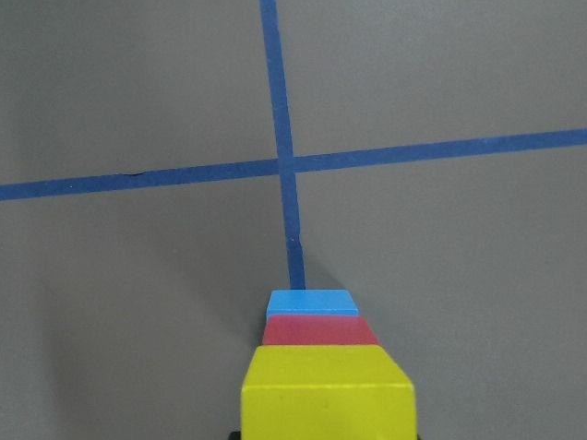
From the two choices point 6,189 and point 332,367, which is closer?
point 332,367

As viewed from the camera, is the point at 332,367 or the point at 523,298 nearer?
the point at 332,367

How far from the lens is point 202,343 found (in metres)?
0.277

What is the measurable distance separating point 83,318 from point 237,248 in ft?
0.363

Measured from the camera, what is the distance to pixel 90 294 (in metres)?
0.276

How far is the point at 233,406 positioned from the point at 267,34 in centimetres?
23.7

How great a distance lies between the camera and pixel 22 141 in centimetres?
27.1

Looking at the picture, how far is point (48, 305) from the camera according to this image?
277 mm

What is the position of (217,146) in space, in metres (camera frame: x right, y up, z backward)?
(-0.048, 0.046, -0.269)

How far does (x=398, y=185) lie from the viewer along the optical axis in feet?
0.881

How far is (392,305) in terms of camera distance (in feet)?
0.895

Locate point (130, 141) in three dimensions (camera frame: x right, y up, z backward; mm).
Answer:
(-103, 49, -270)

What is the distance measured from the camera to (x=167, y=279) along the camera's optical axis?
275mm

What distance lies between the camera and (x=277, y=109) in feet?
0.877

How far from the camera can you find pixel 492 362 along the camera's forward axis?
0.273 meters

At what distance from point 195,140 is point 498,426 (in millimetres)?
267

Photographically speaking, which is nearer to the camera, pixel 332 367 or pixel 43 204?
pixel 332 367

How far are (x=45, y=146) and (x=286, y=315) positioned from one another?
0.617ft

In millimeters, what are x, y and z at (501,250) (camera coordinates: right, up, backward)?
(131, -19, -269)

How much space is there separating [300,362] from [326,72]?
184mm

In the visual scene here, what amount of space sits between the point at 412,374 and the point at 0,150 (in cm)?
30.0
